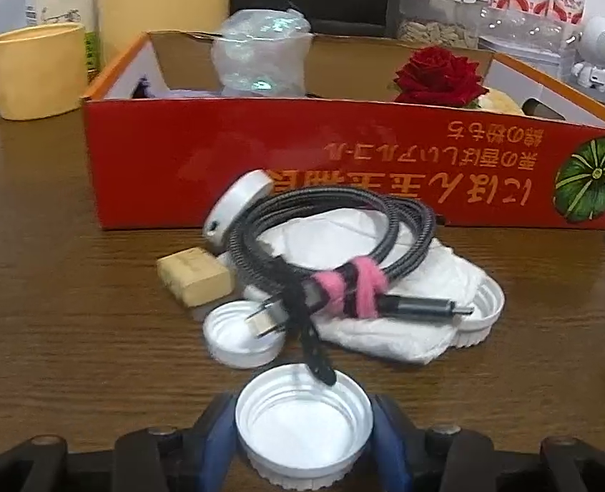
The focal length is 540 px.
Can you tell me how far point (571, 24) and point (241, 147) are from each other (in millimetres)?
666

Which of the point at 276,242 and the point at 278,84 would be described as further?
the point at 278,84

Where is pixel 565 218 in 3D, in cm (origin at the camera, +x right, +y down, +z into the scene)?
(16.4, -1.9, 30.6)

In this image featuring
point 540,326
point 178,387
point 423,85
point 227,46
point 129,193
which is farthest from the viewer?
point 423,85

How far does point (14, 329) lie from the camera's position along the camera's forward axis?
0.658 feet

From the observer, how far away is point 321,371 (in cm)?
15.6

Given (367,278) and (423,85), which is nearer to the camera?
(367,278)

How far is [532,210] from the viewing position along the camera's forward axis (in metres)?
0.30

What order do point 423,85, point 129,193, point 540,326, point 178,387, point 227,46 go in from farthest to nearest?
point 423,85, point 227,46, point 129,193, point 540,326, point 178,387

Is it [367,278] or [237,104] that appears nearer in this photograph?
[367,278]

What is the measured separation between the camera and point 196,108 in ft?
0.79

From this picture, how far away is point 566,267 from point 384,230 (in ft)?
0.39

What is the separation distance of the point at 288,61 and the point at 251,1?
14.41 inches

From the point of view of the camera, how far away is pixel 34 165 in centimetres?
34.9

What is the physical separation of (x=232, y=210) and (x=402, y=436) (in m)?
0.14

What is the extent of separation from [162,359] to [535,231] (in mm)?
230

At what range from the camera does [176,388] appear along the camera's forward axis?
7.17 inches

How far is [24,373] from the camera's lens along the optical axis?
180 mm

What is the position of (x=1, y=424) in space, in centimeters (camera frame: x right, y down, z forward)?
(-10.6, 6.1, 15.8)

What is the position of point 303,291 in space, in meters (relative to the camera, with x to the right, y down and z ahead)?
(0.000, 0.015, 0.183)

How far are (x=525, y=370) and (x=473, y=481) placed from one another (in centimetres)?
13.8

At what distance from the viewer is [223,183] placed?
264mm

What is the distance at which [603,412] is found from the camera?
0.593 feet
